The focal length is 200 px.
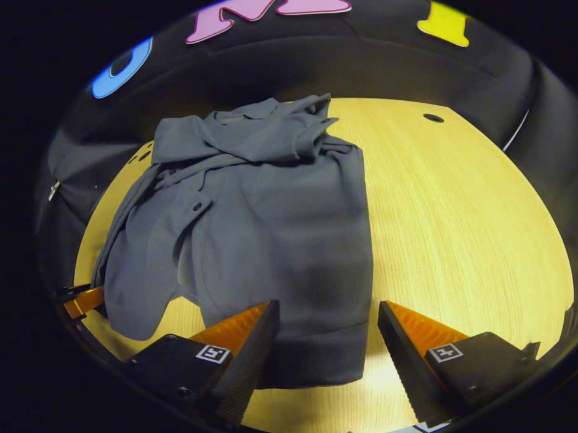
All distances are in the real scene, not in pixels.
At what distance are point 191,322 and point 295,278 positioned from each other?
0.448ft

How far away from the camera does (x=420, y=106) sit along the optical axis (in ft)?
1.275

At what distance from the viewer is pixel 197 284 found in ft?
0.595

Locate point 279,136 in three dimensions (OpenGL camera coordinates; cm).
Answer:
(-1.9, 13.1, -26.5)

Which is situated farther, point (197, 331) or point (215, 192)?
point (215, 192)

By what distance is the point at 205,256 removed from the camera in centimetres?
19.9

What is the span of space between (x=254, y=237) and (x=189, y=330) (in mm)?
145

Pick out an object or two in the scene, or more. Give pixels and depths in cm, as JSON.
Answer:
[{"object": "shirt", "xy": [277, 224], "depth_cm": 21.2}]

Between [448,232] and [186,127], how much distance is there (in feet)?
1.602

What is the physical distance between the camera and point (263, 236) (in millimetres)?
206

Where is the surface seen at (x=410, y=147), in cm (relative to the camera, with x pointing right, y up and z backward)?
(19.9, 13.7, -27.0)

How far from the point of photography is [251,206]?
23.7 cm

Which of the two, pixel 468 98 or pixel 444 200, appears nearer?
pixel 444 200

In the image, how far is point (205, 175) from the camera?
11.79 inches

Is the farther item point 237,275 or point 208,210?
point 208,210

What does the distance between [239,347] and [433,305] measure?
166 mm

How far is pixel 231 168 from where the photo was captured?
0.299 m

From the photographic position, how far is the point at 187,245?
211 millimetres
